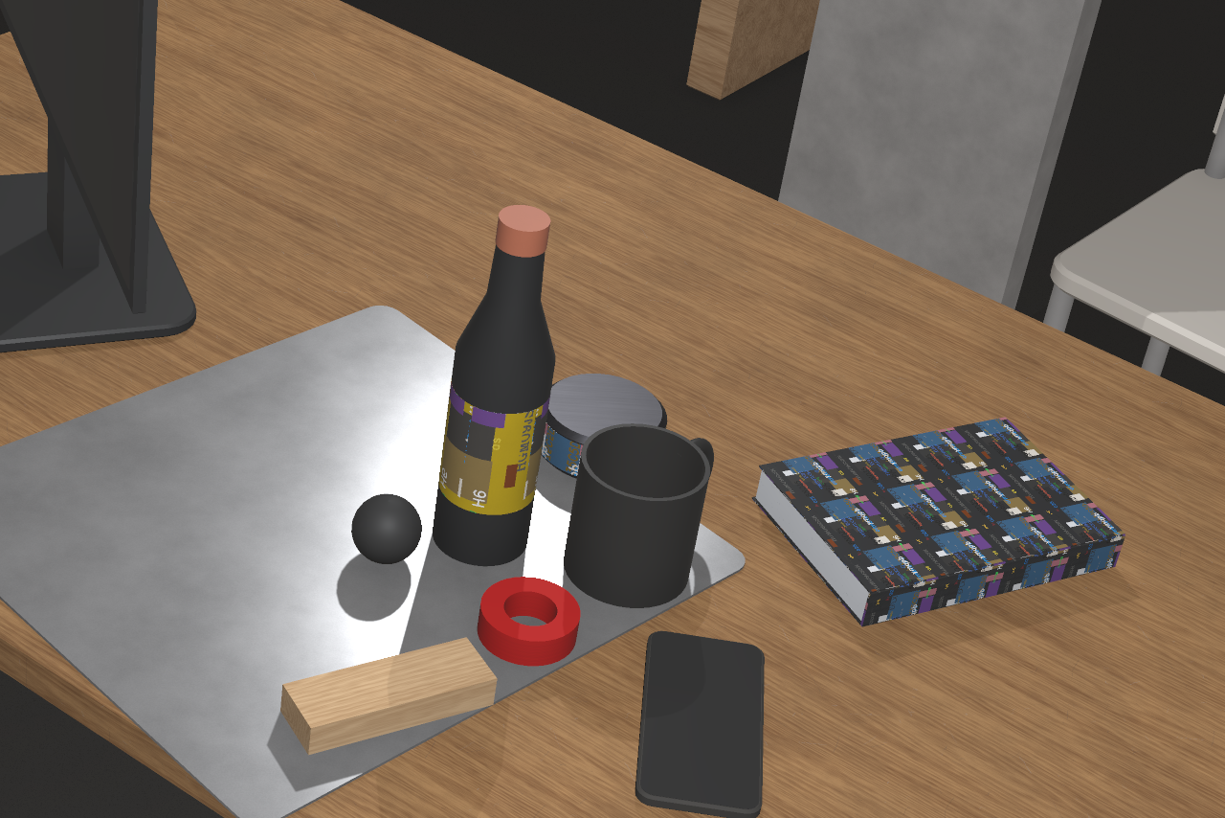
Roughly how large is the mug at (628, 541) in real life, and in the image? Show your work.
Real size ≈ 11.4 cm
Edges: (615, 604), (654, 425)
Apparent size = √((654 − 615)² + (604 − 425)²) = 183 px
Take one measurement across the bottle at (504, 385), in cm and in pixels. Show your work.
Real size ≈ 5.9 cm
Edges: (452, 378), (550, 392)
Apparent size = √((550 − 452)² + (392 − 378)²) = 99 px
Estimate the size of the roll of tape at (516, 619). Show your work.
Real size ≈ 5.8 cm
Edges: (479, 613), (577, 629)
Apparent size = √((577 − 479)² + (629 − 613)²) = 99 px
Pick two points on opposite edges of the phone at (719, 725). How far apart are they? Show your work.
Real size ≈ 7.2 cm
Edges: (640, 720), (763, 729)
Apparent size = √((763 − 640)² + (729 − 720)²) = 123 px
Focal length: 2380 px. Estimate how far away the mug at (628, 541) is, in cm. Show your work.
Depth = focal length × real size / apparent size = 2380 × 11.4 / 183 = 148.3 cm
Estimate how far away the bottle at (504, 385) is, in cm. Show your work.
Depth = focal length × real size / apparent size = 2380 × 5.9 / 99 = 141.8 cm
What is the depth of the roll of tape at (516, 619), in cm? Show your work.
Depth = focal length × real size / apparent size = 2380 × 5.8 / 99 = 139.4 cm
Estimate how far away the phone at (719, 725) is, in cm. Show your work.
Depth = focal length × real size / apparent size = 2380 × 7.2 / 123 = 139.3 cm
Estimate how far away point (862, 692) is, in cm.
142.2
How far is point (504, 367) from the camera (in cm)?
138.6
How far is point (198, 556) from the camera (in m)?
1.435
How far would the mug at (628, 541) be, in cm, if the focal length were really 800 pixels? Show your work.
Depth = focal length × real size / apparent size = 800 × 11.4 / 183 = 49.8 cm
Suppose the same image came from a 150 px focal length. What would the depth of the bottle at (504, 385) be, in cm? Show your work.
Depth = focal length × real size / apparent size = 150 × 5.9 / 99 = 8.9 cm
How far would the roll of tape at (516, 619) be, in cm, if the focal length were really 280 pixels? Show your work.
Depth = focal length × real size / apparent size = 280 × 5.8 / 99 = 16.4 cm
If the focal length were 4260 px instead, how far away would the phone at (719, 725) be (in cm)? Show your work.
Depth = focal length × real size / apparent size = 4260 × 7.2 / 123 = 249.4 cm
